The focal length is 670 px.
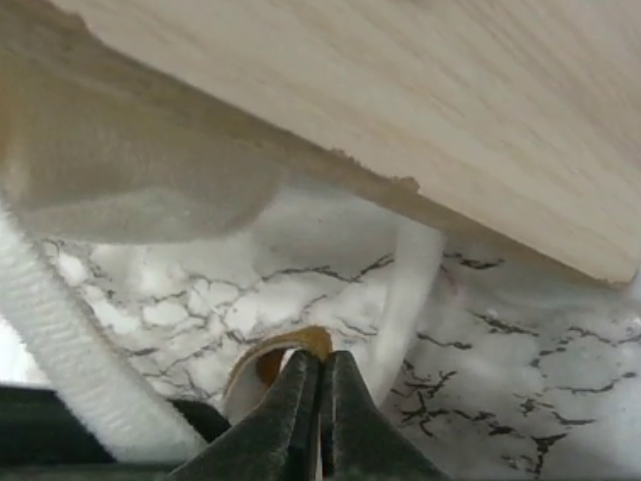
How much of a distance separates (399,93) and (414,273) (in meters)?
0.107

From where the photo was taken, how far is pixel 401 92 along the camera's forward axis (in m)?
0.066

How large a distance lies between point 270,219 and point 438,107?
0.141m

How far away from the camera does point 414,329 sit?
16.8cm

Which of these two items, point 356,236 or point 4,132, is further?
point 356,236

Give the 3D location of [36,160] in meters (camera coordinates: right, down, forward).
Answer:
(-0.038, -0.011, 0.091)

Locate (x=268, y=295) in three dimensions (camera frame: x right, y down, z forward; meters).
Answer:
(-0.016, 0.017, 0.204)

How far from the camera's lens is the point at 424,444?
6.28 inches

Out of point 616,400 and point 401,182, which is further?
point 616,400

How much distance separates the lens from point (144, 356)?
0.774 feet

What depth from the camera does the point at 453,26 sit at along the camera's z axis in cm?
7.2

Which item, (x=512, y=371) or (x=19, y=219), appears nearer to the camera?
(x=19, y=219)

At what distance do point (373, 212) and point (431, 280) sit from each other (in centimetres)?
2.8

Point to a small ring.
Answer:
(268, 361)

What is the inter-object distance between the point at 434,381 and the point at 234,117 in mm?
122

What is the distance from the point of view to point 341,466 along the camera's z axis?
0.081 meters

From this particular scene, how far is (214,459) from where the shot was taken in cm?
8.6

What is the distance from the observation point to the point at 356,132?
0.062 meters
